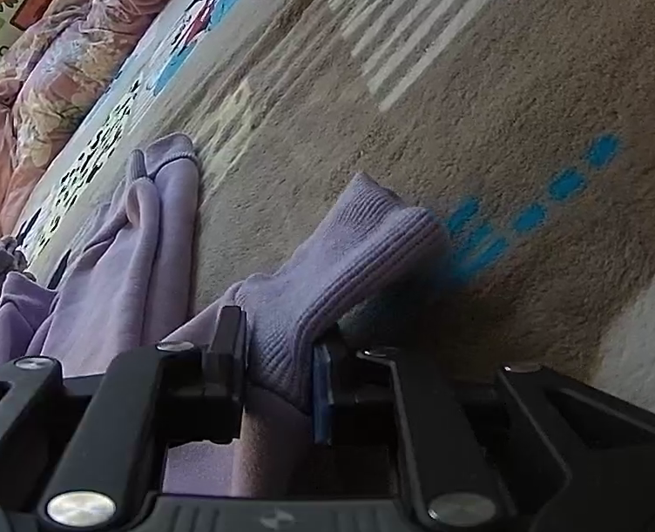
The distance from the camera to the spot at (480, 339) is 15.6 cm.
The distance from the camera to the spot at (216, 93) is 48.2 cm.
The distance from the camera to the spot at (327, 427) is 9.5 cm.
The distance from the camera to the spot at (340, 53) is 32.6 cm.
